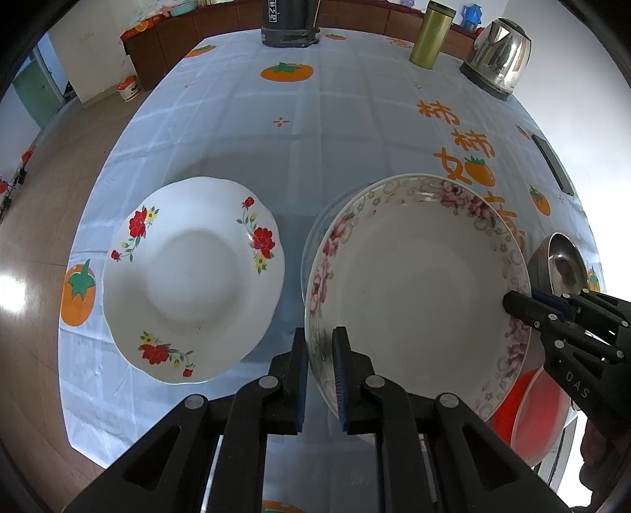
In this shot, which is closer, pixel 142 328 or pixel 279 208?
pixel 142 328

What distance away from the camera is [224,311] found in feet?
0.614

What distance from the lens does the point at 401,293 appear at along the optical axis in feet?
0.498

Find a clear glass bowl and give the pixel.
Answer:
(315, 236)

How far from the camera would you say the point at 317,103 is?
0.277 meters

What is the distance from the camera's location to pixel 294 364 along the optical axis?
90 millimetres

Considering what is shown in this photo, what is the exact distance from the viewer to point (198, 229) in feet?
0.683

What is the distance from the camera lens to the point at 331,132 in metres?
0.258

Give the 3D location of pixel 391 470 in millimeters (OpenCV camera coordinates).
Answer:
(17, 46, 41)

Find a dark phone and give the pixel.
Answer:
(552, 163)

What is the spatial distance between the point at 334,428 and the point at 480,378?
122 millimetres

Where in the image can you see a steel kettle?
(497, 55)

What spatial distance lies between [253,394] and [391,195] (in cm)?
13.0

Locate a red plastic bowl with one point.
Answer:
[532,418]

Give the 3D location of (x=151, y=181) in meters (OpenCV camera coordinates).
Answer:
(-0.202, -0.109, 0.228)

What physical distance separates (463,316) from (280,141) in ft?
0.842

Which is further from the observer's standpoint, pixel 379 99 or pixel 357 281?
pixel 379 99

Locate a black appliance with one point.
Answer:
(290,19)

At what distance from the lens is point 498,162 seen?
0.275m

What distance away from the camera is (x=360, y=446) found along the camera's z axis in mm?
162

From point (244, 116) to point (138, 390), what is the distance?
1.122 feet

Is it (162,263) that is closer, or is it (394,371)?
(394,371)

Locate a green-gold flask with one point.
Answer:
(432, 35)
